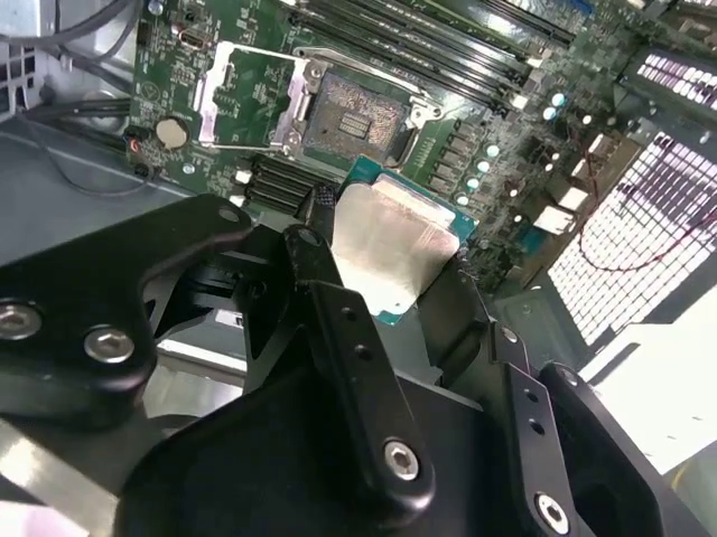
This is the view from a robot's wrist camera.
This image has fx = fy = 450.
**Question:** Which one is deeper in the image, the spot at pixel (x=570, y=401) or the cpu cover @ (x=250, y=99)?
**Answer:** cpu cover @ (x=250, y=99)

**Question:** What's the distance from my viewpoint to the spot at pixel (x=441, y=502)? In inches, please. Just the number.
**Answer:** 2.6

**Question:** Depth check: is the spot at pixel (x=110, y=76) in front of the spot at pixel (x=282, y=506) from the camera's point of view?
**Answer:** No

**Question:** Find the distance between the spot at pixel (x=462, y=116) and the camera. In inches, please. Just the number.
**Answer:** 11.5

